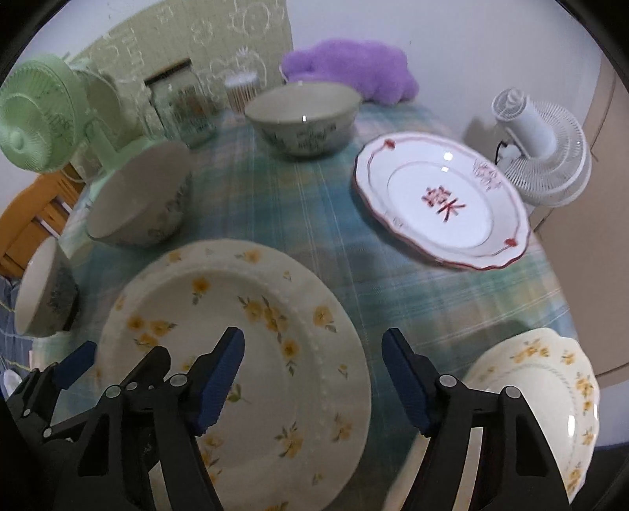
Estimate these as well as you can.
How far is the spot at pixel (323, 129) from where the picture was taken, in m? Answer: Around 0.192m.
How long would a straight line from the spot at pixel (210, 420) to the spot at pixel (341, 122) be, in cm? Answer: Looks like 23.3cm.
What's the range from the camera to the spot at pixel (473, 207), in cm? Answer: Roughly 19.8cm from the viewpoint.
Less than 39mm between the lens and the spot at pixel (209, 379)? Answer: nope
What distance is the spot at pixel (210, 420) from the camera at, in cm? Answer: It's 6.6cm away.
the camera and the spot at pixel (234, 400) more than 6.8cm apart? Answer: yep
